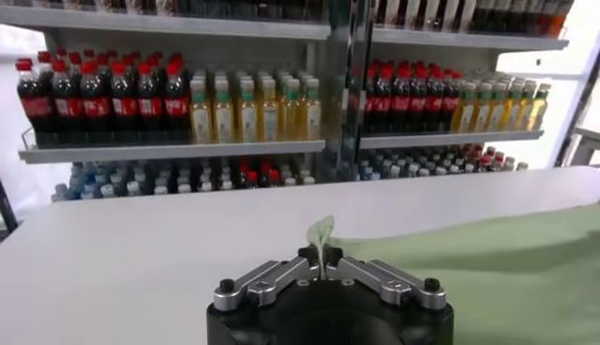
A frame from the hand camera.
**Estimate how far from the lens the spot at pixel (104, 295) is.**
32.7 cm

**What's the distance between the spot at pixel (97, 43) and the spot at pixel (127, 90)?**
37.3 cm

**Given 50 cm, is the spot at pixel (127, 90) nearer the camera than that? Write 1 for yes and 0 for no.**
0

